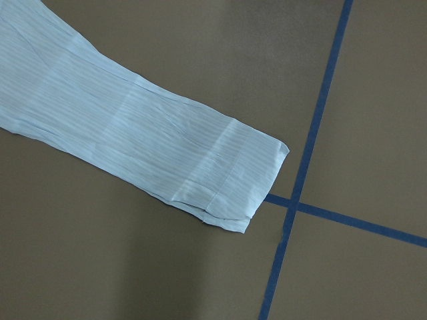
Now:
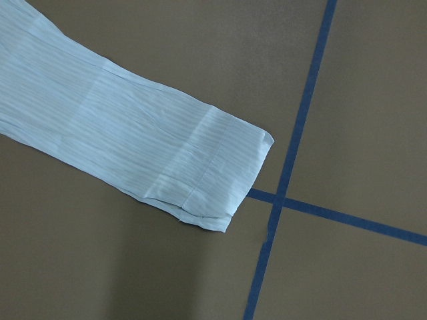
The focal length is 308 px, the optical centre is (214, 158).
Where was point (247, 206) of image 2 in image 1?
[264, 209]
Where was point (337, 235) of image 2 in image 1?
[346, 237]
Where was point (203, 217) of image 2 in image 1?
[224, 219]
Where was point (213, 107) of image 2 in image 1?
[234, 119]
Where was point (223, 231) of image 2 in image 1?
[242, 231]
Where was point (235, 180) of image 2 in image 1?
[253, 186]
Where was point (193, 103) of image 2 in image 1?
[215, 116]
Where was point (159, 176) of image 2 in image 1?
[184, 181]
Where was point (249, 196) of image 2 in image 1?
[266, 200]
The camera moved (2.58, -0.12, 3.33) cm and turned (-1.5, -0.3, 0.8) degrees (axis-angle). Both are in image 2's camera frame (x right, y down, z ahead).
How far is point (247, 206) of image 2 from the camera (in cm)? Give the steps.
In image 1: (264, 209)
Lens distortion: small
Corrected for the turn = (264, 209) rotated by (1.5, 0.3, -0.8) degrees = (266, 200)
Parallax in x = 266 - 247 = 19 px
Pixels from centre = 266 - 214 = 52 px
Depth = (focal length * move right - pixels from centre * move ahead) / parallax = (308 * 2.58 - 52 * 3.33) / 19 = (794.64 - 173.16) / 19 = 621.48 / 19 = 32.7 cm
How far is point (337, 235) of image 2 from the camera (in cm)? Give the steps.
In image 1: (346, 237)
Lens distortion: small
Corrected for the turn = (346, 237) rotated by (1.5, 0.3, -0.8) degrees = (348, 227)
Parallax in x = 348 - 337 = 11 px
Pixels from centre = 348 - 214 = 134 px
Depth = (focal length * move right - pixels from centre * move ahead) / parallax = (308 * 2.58 - 134 * 3.33) / 11 = (794.64 - 446.22) / 11 = 348.42 / 11 = 31.7 cm
